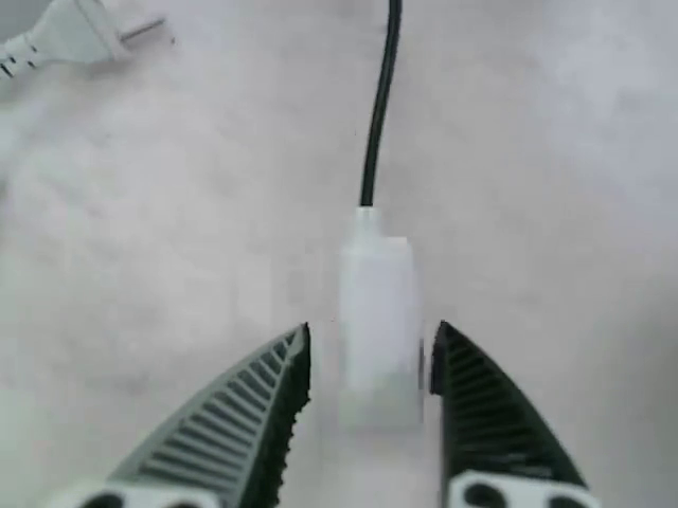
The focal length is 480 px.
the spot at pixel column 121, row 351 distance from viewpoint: 170 mm
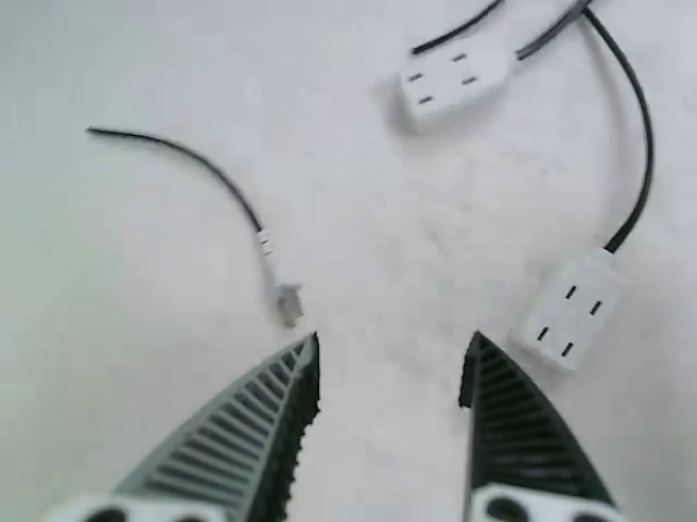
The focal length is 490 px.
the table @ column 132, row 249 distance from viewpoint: 277 mm
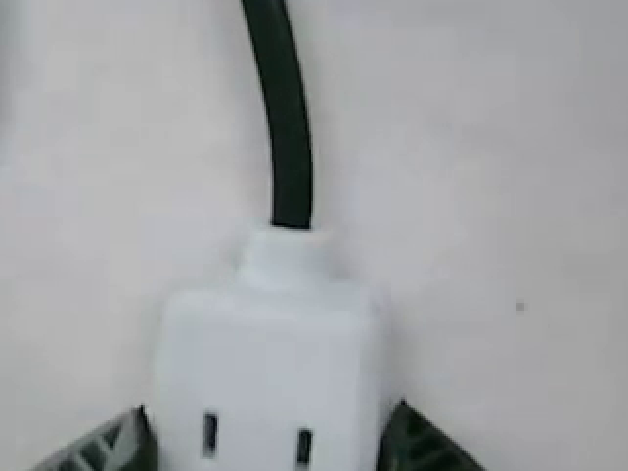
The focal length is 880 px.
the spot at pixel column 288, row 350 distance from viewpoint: 106 mm
